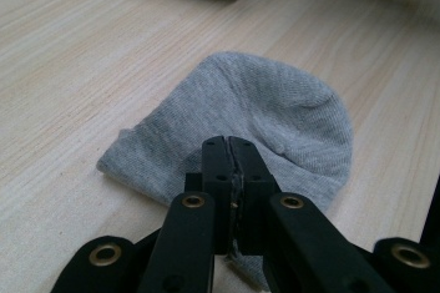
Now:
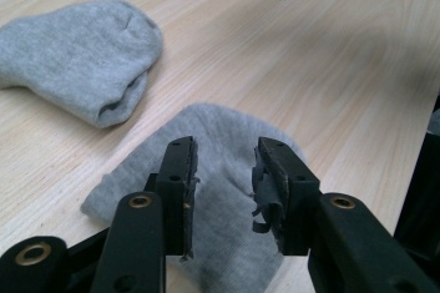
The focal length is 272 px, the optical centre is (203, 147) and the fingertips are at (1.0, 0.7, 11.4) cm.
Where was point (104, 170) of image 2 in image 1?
[124, 120]
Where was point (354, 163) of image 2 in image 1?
[390, 117]
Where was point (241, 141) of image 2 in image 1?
[270, 93]
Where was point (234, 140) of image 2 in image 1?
[263, 92]
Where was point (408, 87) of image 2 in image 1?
out of view
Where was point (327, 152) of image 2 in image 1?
[360, 106]
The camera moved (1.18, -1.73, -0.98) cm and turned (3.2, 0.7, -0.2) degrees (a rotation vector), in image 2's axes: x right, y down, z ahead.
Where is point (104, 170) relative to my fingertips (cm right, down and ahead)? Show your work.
Same point in image 1: (124, 120)
Lens distortion: small
With the camera's turn undone = (124, 120) rotated by (-3.2, -0.7, 0.2) degrees = (121, 135)
Disparity in y = 135 − 170 = -35 px
Pixels from centre = 135 − 147 = -12 px
Depth = (focal length × move down − pixels from centre × move ahead) ÷ disparity = (272 × (-1.73) − (-12) × (-0.98)) ÷ (-35) = (-470.56 − 11.76) ÷ (-35) = -482.32 ÷ (-35) = 13.8 cm
Right of the camera = (x − centre x) × depth ÷ focal length = (104 − 203) × 13.8 ÷ 272 = -5.0 cm
Down from the camera = (y − centre y) × depth ÷ focal length = (170 − 147) × 13.8 ÷ 272 = 1.2 cm
Offset = (right, down, depth) − fingertips = (-5.0, 1.2, 13.8) − (1.0, 0.7, 11.4) = (-6.0, 0.5, 2.4) cm
Would closing now pinch that exact spot? no
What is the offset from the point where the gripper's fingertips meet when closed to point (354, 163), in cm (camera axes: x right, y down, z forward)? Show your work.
Same point in image 1: (390, 117)
Lens distortion: small
With the camera's turn undone = (390, 117) rotated by (-3.2, -0.7, 0.2) degrees = (384, 133)
Disparity in x = 384 − 354 = 30 px
Pixels from centre = 384 − 203 = 181 px
Depth = (focal length × move right − pixels from centre × move ahead) ÷ disparity = (272 × 1.18 − 181 × (-0.98)) ÷ 30 = (320.96 − (-177.38)) ÷ 30 = 498.34 ÷ 30 = 16.6 cm
Right of the camera = (x − centre x) × depth ÷ focal length = (354 − 203) × 16.6 ÷ 272 = 9.2 cm
Down from the camera = (y − centre y) × depth ÷ focal length = (163 − 147) × 16.6 ÷ 272 = 1.0 cm
Offset = (right, down, depth) − fingertips = (9.2, 1.0, 16.6) − (1.0, 0.7, 11.4) = (8.2, 0.3, 5.2) cm
Would closing now pinch that exact spot? no
